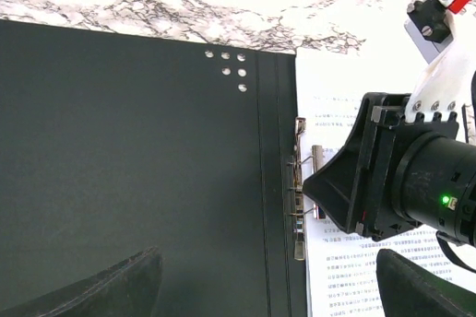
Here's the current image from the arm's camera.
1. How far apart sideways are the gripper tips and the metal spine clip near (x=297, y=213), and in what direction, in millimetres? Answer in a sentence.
The side-to-side move that centers the gripper on the metal spine clip near (x=297, y=213) is 18 millimetres right.
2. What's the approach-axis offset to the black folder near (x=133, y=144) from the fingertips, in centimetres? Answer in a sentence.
In the pointing direction, the distance still to close between the jaws and the black folder near (x=133, y=144) is 15.7 centimetres.
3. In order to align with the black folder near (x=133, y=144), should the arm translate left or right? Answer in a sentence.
For alignment with the black folder near (x=133, y=144), the direction of travel is left.
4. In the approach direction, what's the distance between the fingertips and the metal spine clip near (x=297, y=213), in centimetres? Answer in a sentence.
In the pointing direction, the distance still to close between the jaws and the metal spine clip near (x=297, y=213) is 13.8 centimetres.
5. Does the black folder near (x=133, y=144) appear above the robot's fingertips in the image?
Yes.
